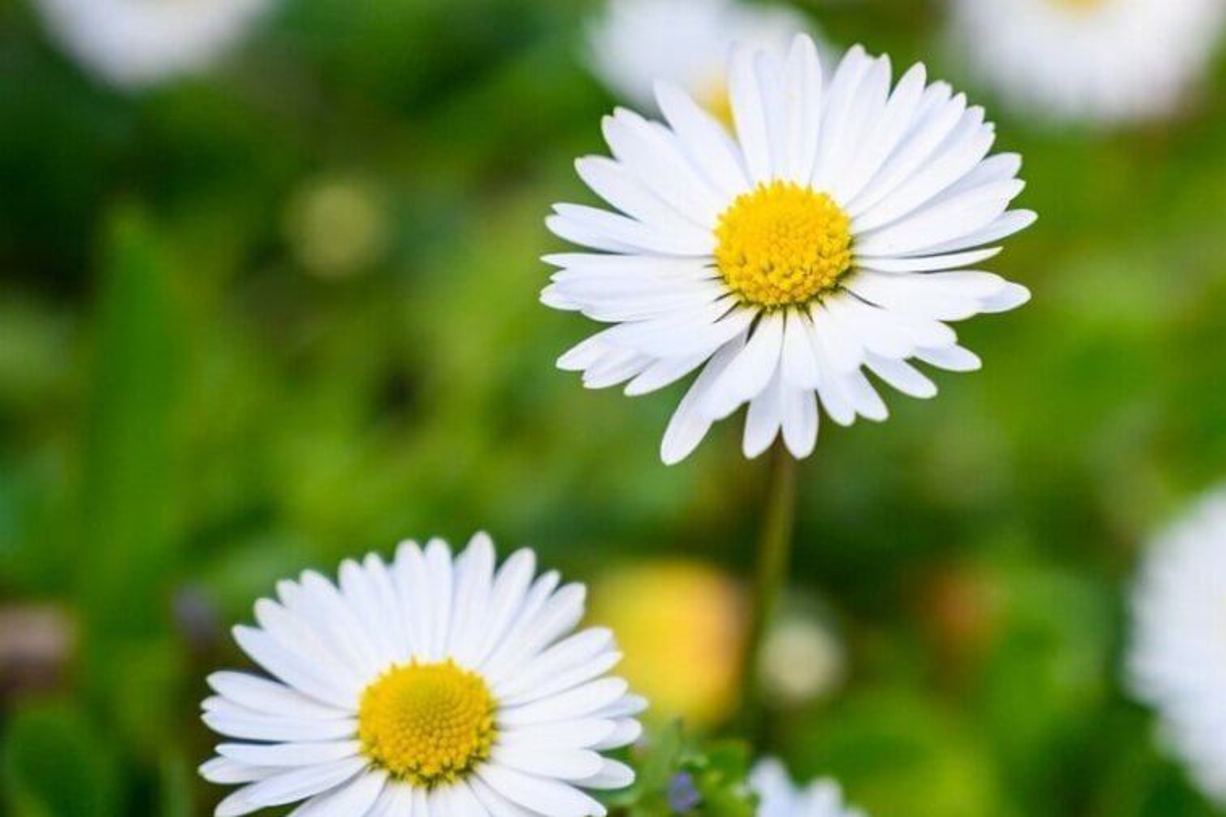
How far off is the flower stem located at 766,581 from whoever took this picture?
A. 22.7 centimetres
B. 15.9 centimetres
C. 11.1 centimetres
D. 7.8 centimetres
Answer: B. 15.9 centimetres
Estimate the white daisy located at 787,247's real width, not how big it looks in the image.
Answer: 2.4 centimetres
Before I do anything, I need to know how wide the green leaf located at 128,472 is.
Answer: 0.6 centimetres
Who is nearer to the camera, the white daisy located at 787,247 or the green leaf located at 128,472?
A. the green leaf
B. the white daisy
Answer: B. the white daisy
